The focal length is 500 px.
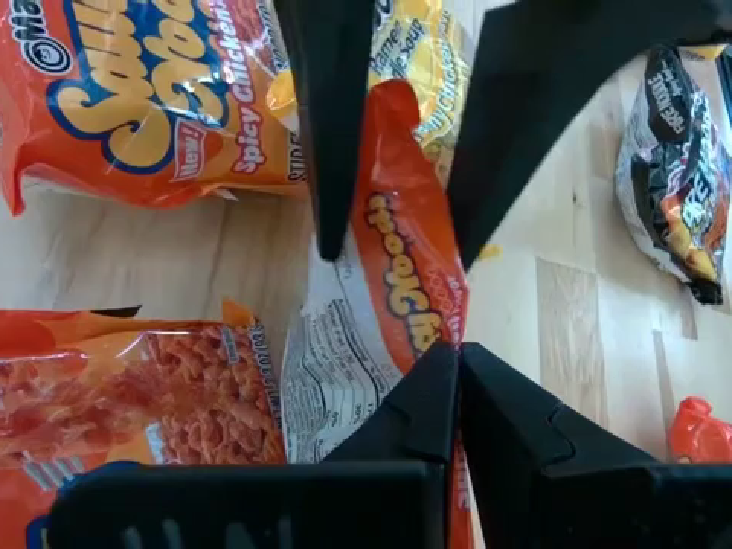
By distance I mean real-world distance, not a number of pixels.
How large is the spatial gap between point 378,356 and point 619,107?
337 millimetres

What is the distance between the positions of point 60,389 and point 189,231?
8.9 centimetres

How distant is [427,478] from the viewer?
3.4 centimetres

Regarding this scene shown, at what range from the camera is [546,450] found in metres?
0.059

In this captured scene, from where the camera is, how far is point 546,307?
26.3cm

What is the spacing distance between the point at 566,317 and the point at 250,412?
185mm

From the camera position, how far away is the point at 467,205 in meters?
0.120

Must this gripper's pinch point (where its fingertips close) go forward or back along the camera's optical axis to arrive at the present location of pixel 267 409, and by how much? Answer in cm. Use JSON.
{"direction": "forward", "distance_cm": 5.0}

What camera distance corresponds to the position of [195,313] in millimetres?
194

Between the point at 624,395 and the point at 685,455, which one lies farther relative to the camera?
the point at 624,395

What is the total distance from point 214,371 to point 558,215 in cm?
22.2

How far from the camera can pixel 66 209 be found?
0.623 ft

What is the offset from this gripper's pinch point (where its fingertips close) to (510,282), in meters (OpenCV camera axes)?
(0.057, -0.016, 0.150)

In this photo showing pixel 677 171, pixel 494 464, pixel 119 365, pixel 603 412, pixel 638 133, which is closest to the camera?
pixel 494 464

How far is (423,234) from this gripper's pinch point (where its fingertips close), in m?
0.031

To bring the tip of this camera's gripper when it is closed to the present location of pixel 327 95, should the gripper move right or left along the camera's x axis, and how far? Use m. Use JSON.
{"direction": "left", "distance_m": 0.028}

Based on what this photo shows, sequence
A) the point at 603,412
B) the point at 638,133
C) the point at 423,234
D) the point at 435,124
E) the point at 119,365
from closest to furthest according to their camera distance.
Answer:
the point at 423,234 → the point at 119,365 → the point at 435,124 → the point at 603,412 → the point at 638,133

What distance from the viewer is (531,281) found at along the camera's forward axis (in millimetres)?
264

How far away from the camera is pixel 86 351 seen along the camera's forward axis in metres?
0.136

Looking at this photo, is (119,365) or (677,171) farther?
(677,171)

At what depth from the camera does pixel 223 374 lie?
0.155 m

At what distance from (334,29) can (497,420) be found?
0.076 metres

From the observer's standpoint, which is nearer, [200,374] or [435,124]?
[200,374]

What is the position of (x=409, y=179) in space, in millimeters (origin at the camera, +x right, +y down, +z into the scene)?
(10, -22, 116)

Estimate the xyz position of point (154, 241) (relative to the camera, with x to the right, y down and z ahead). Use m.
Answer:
(-0.081, -0.013, 0.198)

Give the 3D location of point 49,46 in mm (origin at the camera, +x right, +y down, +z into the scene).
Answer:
(-88, -64, 145)

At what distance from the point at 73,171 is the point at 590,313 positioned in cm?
25.2
